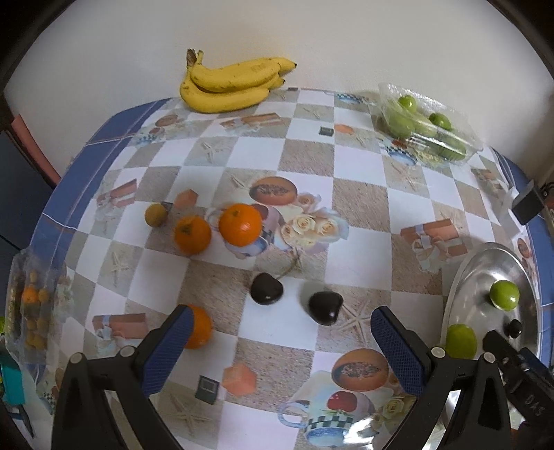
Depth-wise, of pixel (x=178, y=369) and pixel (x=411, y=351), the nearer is pixel (x=411, y=351).
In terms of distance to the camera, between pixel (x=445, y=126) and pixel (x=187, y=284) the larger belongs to pixel (x=445, y=126).
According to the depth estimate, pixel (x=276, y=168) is 24.4 cm from the camera.
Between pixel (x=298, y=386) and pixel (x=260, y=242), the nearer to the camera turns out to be pixel (x=298, y=386).
